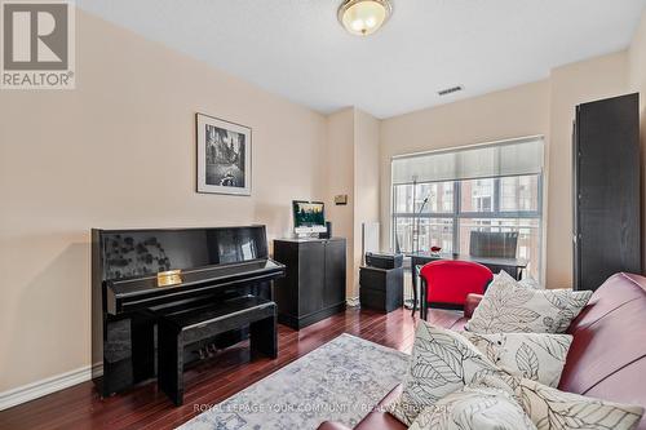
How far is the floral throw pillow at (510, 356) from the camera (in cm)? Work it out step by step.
Opposite edges: (460, 333), (572, 337)
True size ≈ 39.8 cm
Apparent size = √((572 - 460)² + (337 - 333)²) = 112 px
Focal length ≈ 290 px
Distance from the camera = focal length · true size / apparent size = 290 · 39.8 / 112 = 103.1 cm
